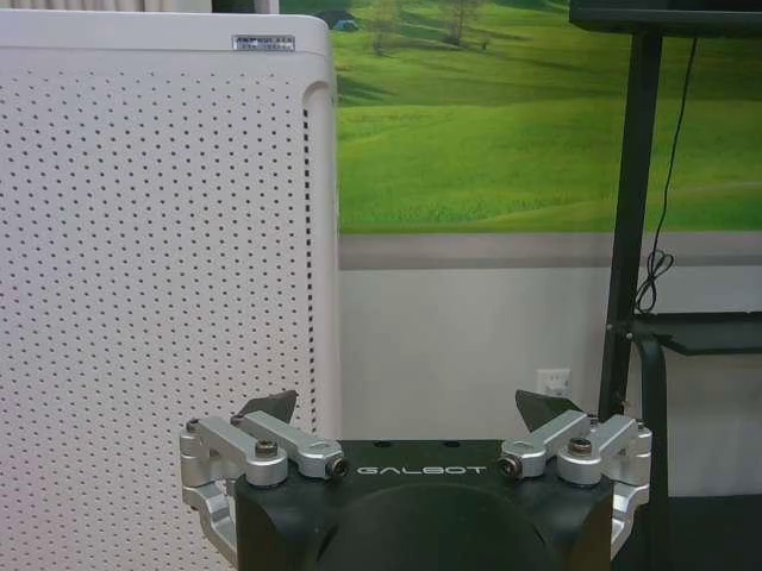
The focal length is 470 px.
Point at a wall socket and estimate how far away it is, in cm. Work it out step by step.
Location: (551, 380)
Edge pixels: (537, 383), (569, 383)
Apparent size = 569 − 537 = 32 px
Actual size ≈ 8.1 cm
Depth = focal length × actual size ÷ apparent size = 470 × 8.1 ÷ 32 = 119.0 cm
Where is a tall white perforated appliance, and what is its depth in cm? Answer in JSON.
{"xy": [168, 148], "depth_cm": 54.6}
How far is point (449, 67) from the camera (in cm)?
103.0
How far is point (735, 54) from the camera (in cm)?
104.2
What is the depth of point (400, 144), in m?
1.059
